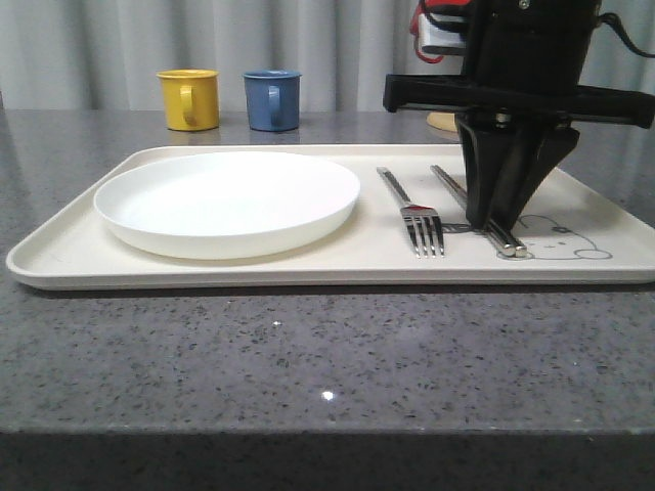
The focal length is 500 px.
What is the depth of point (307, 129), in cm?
77.8
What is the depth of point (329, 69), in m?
0.75
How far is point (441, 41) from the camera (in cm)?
35.0
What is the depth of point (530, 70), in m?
0.27
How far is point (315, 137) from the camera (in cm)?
78.5
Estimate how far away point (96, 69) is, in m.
0.81
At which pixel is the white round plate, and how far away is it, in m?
(140, 207), 0.376 m
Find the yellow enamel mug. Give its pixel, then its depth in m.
(189, 95), 0.606 m
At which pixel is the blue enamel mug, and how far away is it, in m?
(272, 96), 0.600 m
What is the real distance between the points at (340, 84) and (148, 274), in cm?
63.2
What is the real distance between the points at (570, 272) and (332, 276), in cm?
12.4
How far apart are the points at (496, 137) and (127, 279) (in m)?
0.22
